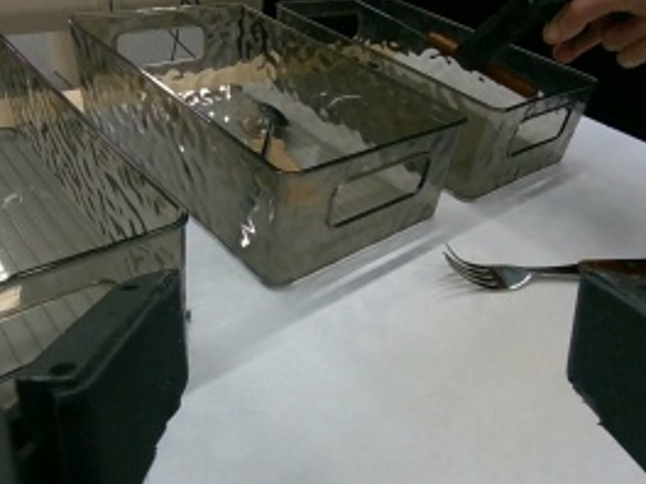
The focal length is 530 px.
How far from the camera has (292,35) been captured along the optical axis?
17.48 inches

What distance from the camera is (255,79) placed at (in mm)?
503

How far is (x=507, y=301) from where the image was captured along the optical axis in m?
0.321

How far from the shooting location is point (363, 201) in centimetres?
38.5

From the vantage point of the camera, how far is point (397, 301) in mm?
308

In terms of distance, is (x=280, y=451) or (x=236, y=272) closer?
(x=280, y=451)

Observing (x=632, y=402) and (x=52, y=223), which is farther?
(x=52, y=223)

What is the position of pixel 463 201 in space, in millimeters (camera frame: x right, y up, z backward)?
(109, 31, -409)

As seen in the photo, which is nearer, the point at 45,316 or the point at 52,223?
the point at 45,316

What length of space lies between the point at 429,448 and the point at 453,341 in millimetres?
72

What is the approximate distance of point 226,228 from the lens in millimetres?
316

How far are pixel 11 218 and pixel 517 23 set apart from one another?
0.358 metres

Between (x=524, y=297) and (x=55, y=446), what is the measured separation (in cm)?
30.8

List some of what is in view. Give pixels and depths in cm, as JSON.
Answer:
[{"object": "fork", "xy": [566, 270], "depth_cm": 34.5}]

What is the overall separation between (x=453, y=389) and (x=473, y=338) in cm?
4.1

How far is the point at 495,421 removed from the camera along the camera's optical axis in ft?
0.815

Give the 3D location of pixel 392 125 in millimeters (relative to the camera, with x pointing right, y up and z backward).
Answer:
(51, 85, -391)

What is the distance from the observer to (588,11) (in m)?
0.353
